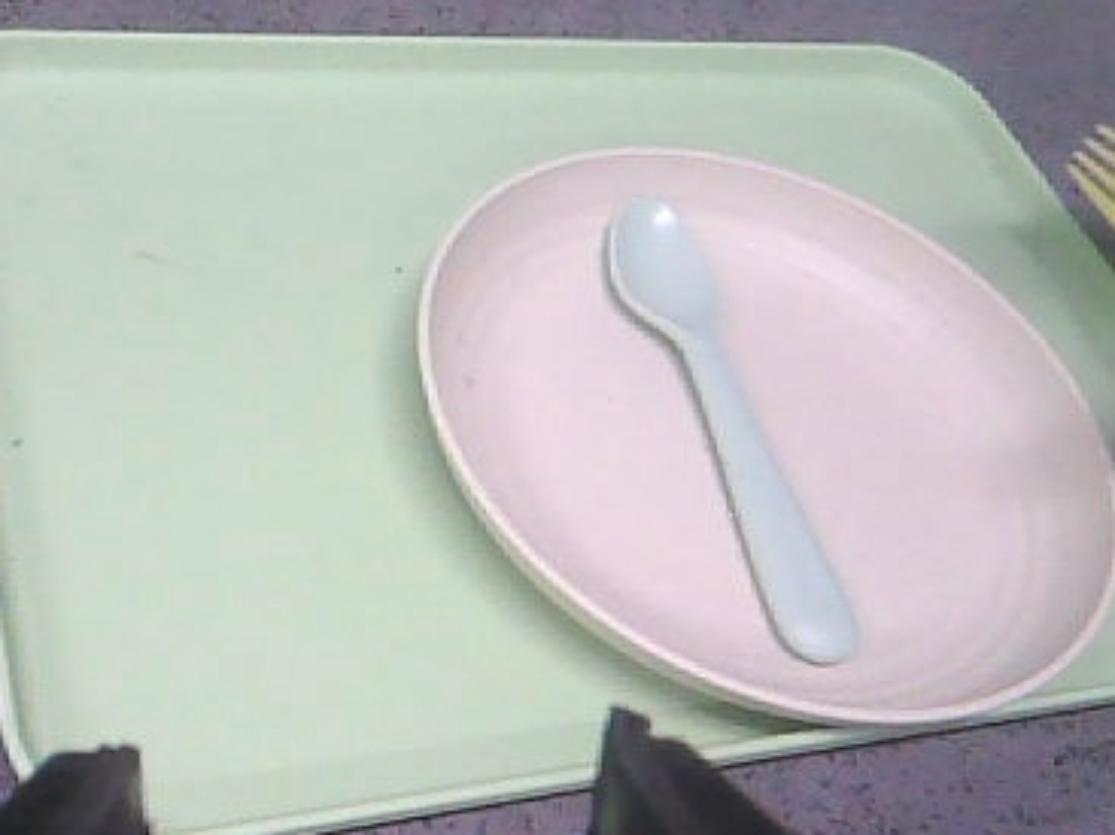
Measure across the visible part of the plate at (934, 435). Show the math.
Actual size: about 19.4 cm
Edges: (428, 270), (1108, 610)
Size in pixels = sqrt((1108 - 428)^2 + (610 - 270)^2) = 760 px
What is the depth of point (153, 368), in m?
0.398
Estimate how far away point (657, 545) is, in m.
0.393
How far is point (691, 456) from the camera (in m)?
0.414
